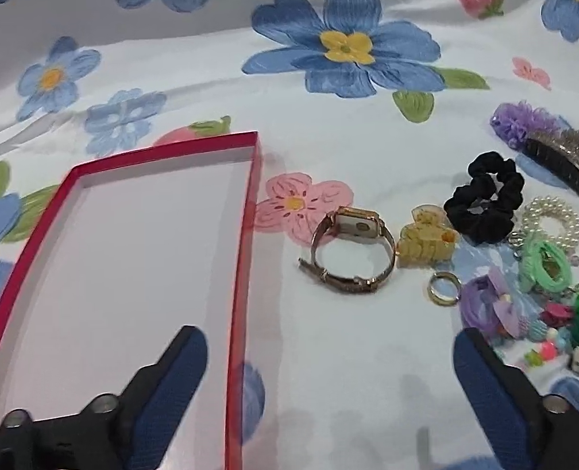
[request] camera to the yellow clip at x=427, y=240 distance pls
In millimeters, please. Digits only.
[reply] 217
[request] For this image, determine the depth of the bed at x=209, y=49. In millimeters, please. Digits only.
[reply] 429
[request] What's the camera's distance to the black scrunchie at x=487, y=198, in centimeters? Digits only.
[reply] 24.6
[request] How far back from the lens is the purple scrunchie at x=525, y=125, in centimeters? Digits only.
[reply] 30.6
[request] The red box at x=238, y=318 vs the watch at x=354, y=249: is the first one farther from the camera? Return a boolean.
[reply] False
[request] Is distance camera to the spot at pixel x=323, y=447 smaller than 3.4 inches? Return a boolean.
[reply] False
